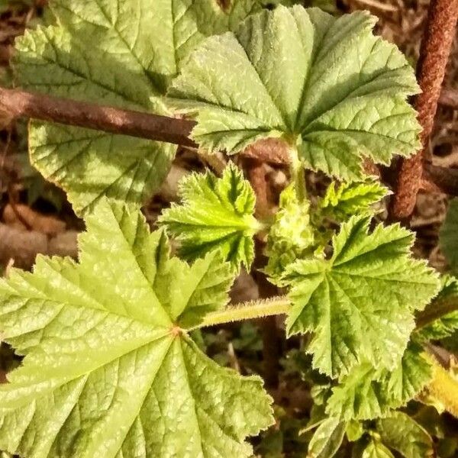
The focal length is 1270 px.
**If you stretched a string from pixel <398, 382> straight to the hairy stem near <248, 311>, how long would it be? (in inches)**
2.3

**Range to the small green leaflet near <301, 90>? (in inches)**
12.8

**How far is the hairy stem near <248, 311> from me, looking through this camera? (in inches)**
12.5

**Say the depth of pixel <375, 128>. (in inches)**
12.2

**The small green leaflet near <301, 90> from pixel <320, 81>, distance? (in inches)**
0.2

